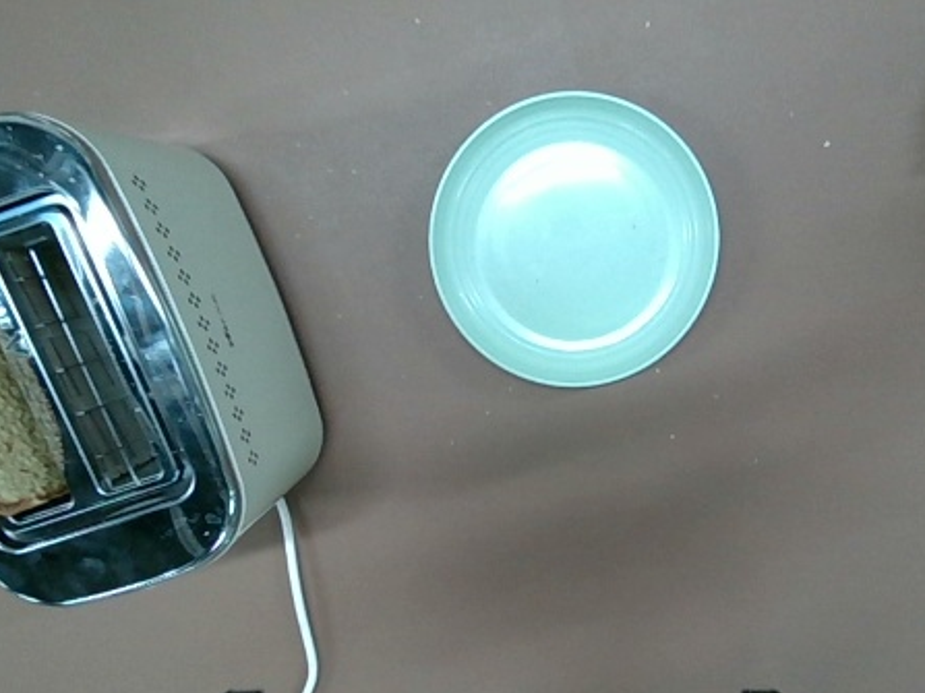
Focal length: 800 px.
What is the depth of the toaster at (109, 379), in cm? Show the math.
True size ≈ 24.4 cm
Endpoints: (15, 114), (178, 572)
Size in pixels = √((178 - 15)² + (572 - 114)²) = 486 px
Distance = focal length · true size / size in pixels = 800 · 24.4 / 486 = 40.2 cm
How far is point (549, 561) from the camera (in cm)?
62.6
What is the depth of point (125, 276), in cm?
39.9
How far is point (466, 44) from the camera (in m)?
0.55
